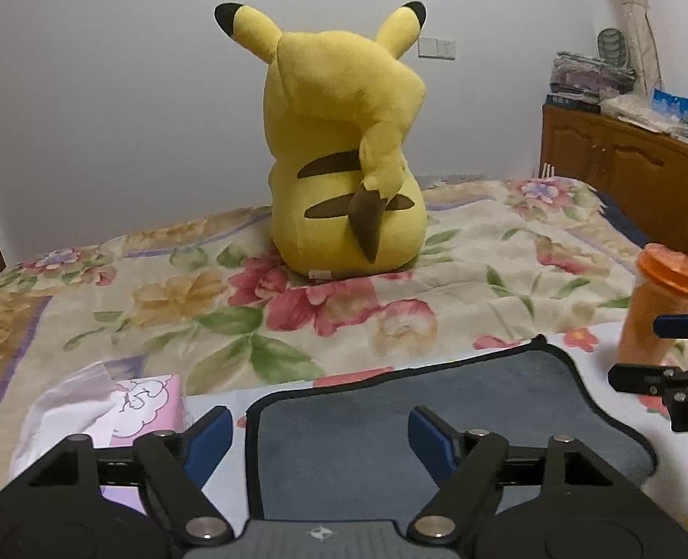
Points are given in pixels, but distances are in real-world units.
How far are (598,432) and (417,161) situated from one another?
1.474m

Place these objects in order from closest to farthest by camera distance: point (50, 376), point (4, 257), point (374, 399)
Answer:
point (374, 399)
point (50, 376)
point (4, 257)

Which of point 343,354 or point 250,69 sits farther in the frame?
point 250,69

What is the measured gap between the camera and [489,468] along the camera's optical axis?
0.253 feet

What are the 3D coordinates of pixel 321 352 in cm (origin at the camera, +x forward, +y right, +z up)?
(40.8, -2.4, -7.8)

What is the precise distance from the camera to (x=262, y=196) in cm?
147.1

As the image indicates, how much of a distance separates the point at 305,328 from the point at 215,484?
0.747 feet

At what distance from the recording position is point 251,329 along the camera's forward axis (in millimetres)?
443

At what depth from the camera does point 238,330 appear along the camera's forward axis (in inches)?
17.38

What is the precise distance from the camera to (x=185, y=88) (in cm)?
120.0

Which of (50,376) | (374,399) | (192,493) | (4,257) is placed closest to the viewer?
(192,493)

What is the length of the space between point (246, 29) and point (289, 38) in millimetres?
161

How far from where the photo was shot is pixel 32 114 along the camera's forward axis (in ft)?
3.369

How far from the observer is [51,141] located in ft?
3.639

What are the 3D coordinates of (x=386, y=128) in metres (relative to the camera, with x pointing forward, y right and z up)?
(0.442, 0.053, 0.183)

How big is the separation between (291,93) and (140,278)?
1.221 ft

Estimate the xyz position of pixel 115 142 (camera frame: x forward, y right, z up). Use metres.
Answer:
(1.205, -0.839, 0.540)

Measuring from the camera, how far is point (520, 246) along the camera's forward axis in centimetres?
63.0

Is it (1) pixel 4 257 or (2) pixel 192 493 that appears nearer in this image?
(2) pixel 192 493

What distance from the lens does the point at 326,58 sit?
408mm

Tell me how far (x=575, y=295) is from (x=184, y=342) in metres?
0.530

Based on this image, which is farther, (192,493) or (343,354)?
(343,354)

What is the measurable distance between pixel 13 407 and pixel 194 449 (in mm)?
384
